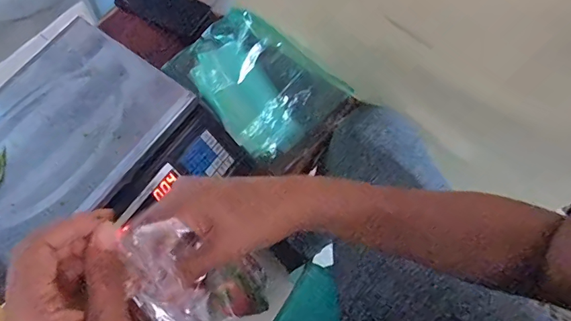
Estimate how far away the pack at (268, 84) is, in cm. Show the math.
Edges: (206, 29), (310, 133)
Real span ≈ 22.8 cm
Span in the image = sqrt((310 - 206)^2 + (133 - 29)^2) = 147 px
Focal length ≈ 440 px
Depth = focal length * real span / span in the image = 440 * 22.8 / 147 = 68.2 cm
